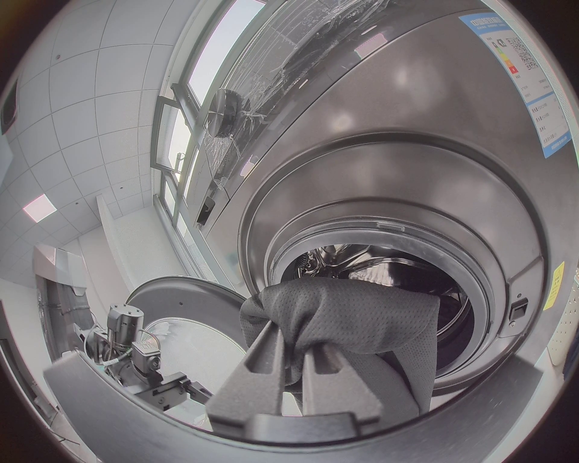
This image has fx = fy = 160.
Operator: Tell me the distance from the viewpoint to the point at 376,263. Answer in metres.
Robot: 0.428 m
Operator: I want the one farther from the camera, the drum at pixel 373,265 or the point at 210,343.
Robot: the drum at pixel 373,265
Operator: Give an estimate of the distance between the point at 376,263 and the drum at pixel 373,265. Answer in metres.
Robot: 0.013 m
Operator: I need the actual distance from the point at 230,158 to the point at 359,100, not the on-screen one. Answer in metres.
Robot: 0.150 m
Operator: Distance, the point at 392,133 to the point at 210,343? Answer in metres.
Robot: 0.425 m
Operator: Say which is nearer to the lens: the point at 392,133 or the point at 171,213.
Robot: the point at 392,133
